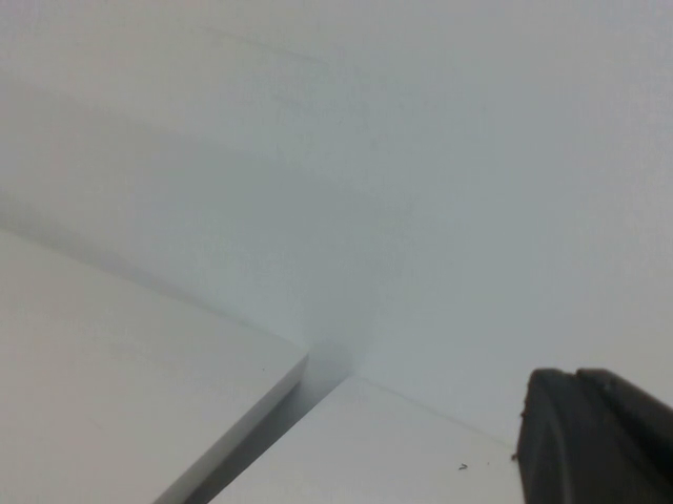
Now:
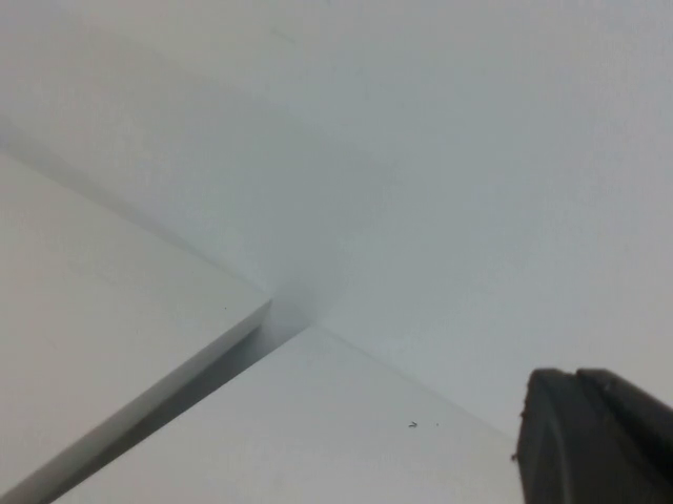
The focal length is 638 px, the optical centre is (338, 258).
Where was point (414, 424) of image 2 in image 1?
[464, 466]
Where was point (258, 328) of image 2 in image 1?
[297, 385]
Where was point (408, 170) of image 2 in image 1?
[422, 212]
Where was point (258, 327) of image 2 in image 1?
[297, 384]
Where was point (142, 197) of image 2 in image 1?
[172, 271]
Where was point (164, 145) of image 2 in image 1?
[186, 219]
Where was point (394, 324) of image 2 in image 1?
[431, 365]
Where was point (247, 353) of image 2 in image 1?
[290, 410]
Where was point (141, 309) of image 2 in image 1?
[181, 381]
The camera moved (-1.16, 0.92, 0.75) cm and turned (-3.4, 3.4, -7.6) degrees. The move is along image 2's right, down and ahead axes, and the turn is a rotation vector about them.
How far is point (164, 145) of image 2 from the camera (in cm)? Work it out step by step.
In image 1: (186, 219)
Lens distortion: small
Without the rotation = (186, 219) rotated by (3.4, -3.4, 7.6) degrees = (154, 157)
Shift in y = 157 - 145 = 12 px
Pixels from centre = 157 - 258 = -101 px
Depth = (focal length * move down - pixels from centre * move ahead) / shift = (638 * 0.92 - (-101) * 0.75) / 12 = (586.96 - (-75.75)) / 12 = 662.71 / 12 = 55.2 cm
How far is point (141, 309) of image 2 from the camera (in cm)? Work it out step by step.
In image 1: (181, 381)
Lens distortion: small
Without the rotation = (181, 381) rotated by (3.4, -3.4, 7.6) degrees = (129, 320)
Shift in x = 129 - 141 = -12 px
Pixels from centre = 129 - 338 = -209 px
Depth = (focal length * move right - pixels from centre * move ahead) / shift = (638 * (-1.16) - (-209) * 0.75) / (-12) = (-740.08 - (-156.75)) / (-12) = -583.33 / (-12) = 48.6 cm
